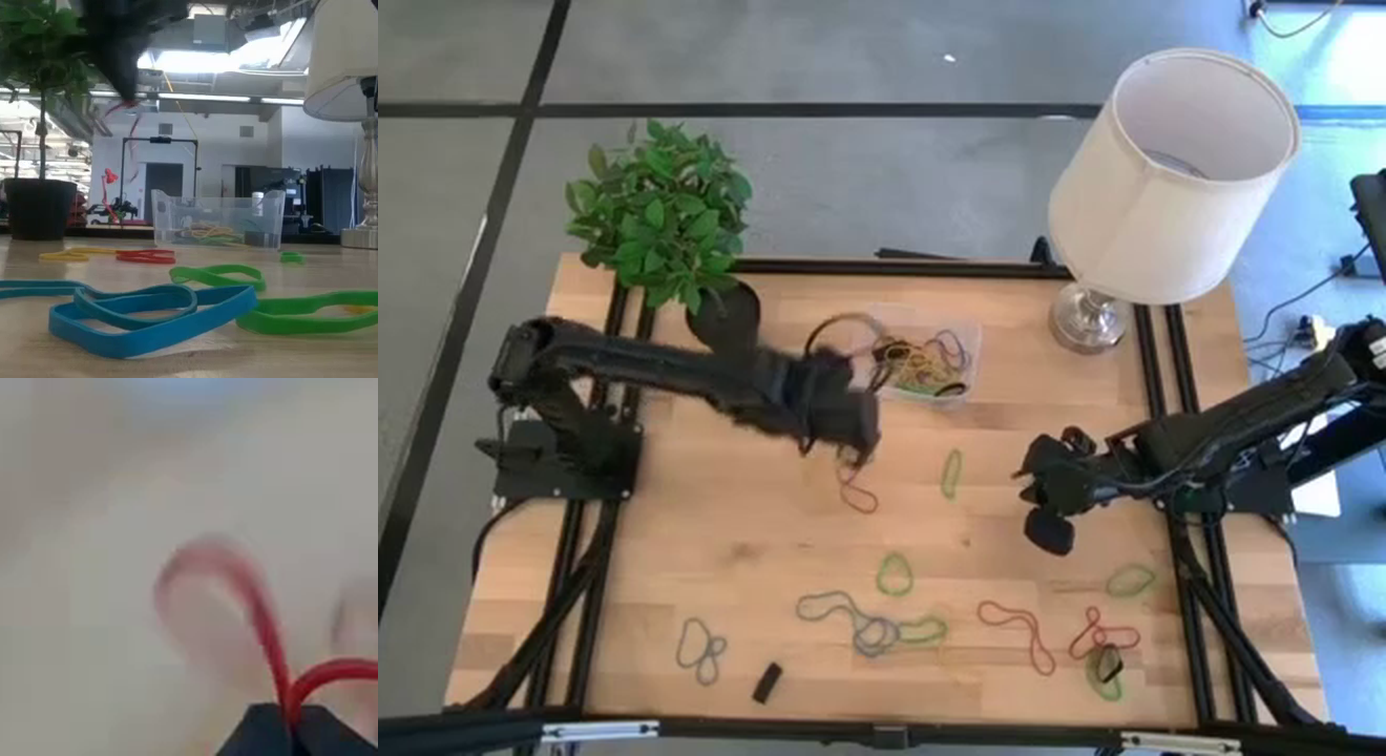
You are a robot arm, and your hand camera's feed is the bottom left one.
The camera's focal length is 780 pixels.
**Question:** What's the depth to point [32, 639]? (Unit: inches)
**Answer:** 11.0

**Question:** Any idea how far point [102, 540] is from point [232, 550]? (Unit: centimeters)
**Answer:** 4.7

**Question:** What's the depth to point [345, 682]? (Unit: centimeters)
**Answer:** 27.3

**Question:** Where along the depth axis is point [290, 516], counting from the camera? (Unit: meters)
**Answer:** 0.282

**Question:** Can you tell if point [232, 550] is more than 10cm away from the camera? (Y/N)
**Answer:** Y.

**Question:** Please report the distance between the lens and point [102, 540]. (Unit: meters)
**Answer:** 0.284

